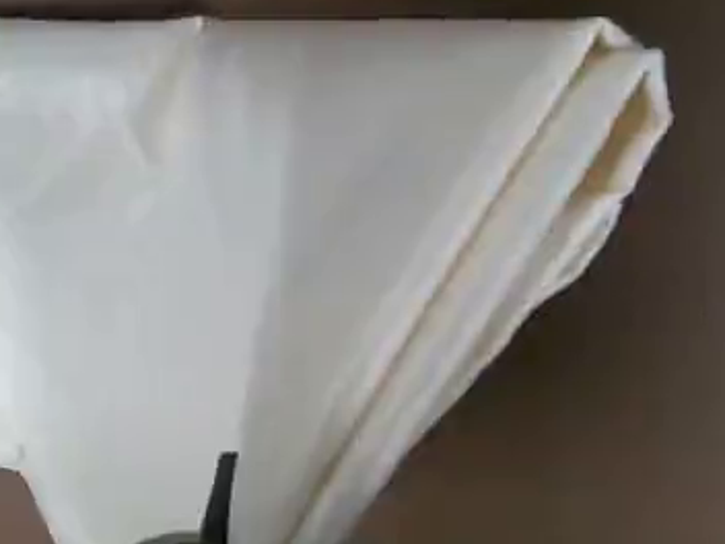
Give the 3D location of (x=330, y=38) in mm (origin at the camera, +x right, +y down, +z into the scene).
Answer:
(-12, -89, 296)

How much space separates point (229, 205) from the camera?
30.1cm

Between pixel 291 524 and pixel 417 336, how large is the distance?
3.3cm

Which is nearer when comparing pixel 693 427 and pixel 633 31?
pixel 633 31

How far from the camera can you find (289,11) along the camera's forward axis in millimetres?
319

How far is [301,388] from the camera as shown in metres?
0.124

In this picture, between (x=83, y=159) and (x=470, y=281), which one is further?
(x=83, y=159)

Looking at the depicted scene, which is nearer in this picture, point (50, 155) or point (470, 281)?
point (470, 281)

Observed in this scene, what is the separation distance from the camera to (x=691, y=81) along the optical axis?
1.013 feet

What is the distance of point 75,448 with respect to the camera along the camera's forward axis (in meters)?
0.367

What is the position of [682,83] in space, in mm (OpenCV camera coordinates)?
(123, -73, 310)

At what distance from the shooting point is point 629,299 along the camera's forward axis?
349 mm

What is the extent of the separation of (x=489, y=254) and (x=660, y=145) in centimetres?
22.9

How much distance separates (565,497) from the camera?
0.395 m

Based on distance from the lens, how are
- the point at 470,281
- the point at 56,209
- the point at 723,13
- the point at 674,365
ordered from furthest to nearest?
the point at 674,365 → the point at 56,209 → the point at 723,13 → the point at 470,281

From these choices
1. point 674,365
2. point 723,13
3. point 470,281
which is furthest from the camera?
point 674,365

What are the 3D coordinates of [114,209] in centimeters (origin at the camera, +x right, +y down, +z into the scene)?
(-10.0, -2.5, 31.5)

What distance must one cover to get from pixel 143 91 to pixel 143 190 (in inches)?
1.53

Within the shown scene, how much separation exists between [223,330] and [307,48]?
0.378 ft

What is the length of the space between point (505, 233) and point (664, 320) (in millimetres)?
255

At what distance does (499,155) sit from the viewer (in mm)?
120

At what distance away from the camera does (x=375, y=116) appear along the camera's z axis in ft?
0.417

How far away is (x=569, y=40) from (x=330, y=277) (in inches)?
2.24
